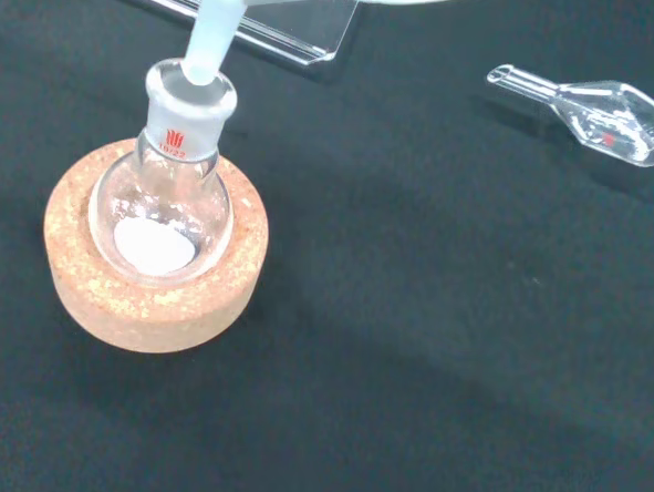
Which is at a greater distance from the camera, pixel (364, 145) or pixel (453, 405)?
pixel (364, 145)

How far back from the lens is pixel (63, 156)?
28.5 centimeters

Between pixel (468, 222) and pixel (32, 355), which is nearer the lens?
pixel (32, 355)

Which has more distance from the camera: pixel (440, 323) or pixel (641, 11)?
pixel (641, 11)

If you measured straight from pixel (453, 405) to pixel (641, 11) with a ruler, what would you get?
31.2 centimeters

